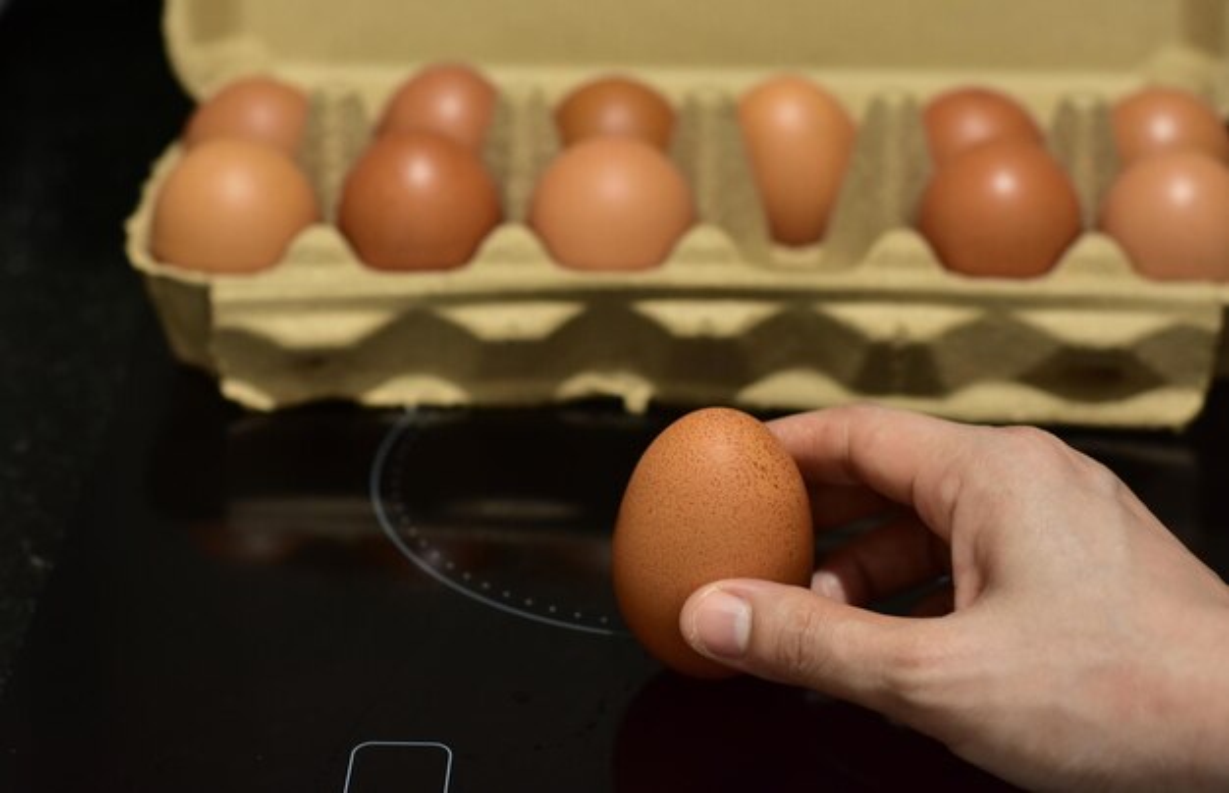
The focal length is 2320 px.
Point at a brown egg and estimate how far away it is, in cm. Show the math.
Pixel: (705, 525)
Endpoints: (642, 642), (760, 424)
Span in the image = sqrt((760 - 642)^2 + (642 - 424)^2) = 248 px
Physical span ≈ 5.3 cm
Depth = focal length * physical span / span in the image = 2320 * 5.3 / 248 = 49.6 cm
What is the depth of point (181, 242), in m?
0.607
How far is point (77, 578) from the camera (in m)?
0.559
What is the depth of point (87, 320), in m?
0.672
